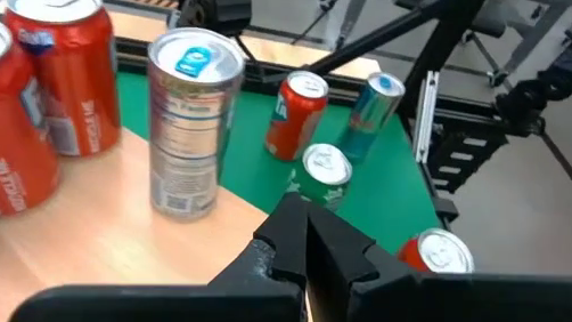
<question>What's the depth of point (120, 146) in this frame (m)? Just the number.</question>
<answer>0.311</answer>
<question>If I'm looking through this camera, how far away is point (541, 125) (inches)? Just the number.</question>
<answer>28.8</answer>
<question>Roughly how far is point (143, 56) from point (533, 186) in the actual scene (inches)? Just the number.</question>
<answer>85.1</answer>
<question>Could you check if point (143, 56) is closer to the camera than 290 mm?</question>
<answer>No.</answer>
